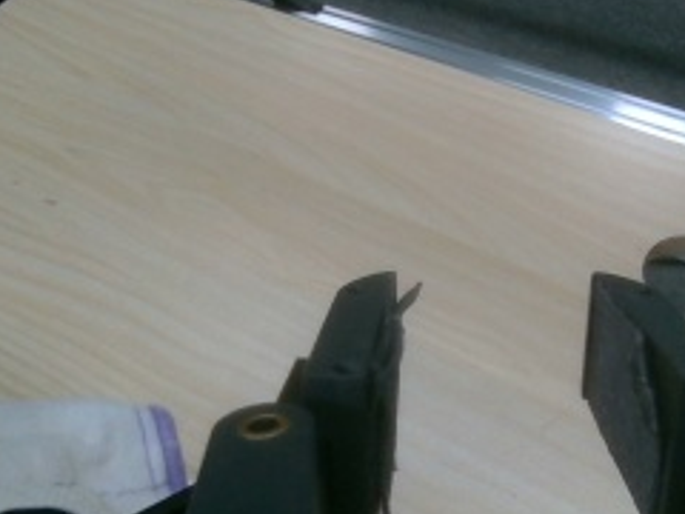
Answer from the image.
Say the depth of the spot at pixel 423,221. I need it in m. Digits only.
0.348

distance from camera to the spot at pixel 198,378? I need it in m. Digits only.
0.328

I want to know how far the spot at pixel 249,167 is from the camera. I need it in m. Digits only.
0.395

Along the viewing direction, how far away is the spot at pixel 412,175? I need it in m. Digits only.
0.367

